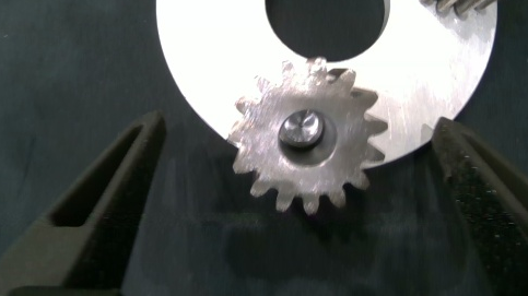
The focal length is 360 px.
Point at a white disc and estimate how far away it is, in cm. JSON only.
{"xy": [421, 66], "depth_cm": 13.9}
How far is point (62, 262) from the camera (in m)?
0.067
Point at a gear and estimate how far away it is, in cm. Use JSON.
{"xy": [309, 163], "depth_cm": 10.3}
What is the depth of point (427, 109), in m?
0.139
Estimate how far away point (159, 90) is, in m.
0.146
